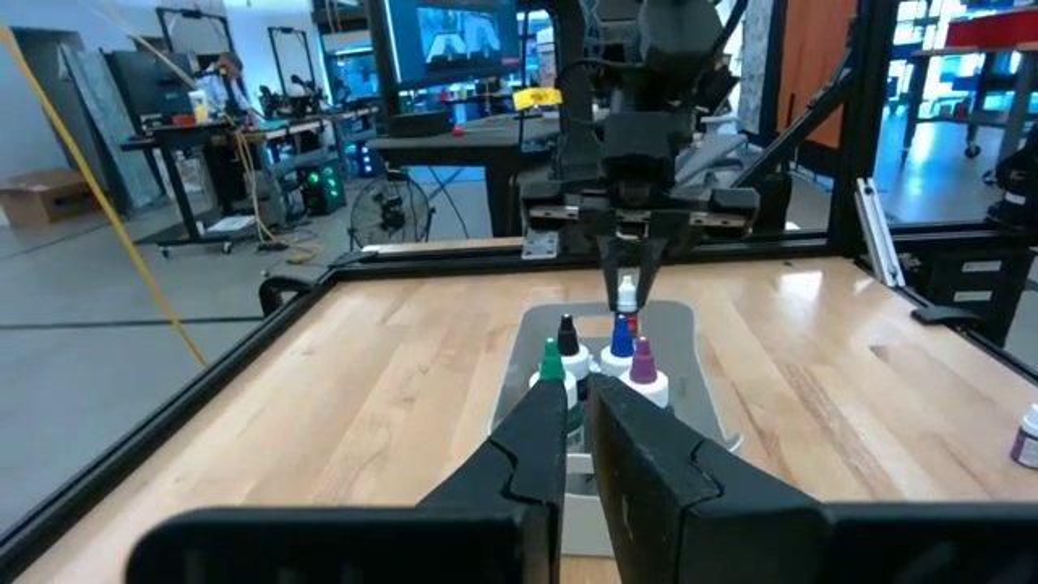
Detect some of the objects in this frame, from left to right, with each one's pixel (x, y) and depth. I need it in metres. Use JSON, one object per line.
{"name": "cardboard box", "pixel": [49, 197], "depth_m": 4.820}
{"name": "computer monitor", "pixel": [146, 85], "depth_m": 3.757}
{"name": "black rolling cart", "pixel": [192, 229], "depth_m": 4.050}
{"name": "computer monitor", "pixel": [352, 70], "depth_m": 4.916}
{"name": "black fan", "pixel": [394, 208], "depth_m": 3.409}
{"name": "computer monitor", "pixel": [433, 42], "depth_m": 1.298}
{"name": "small white bottle", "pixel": [626, 302], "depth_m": 0.395}

